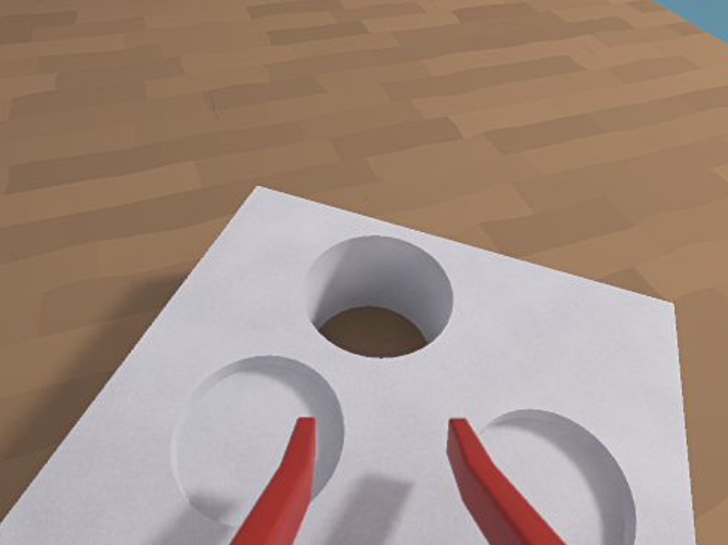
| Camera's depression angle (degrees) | 52 |
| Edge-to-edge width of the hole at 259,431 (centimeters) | 4.7 |
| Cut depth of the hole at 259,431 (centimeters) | 0.7 |
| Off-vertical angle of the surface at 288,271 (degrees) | 90 |
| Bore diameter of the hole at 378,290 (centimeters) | 5.2 |
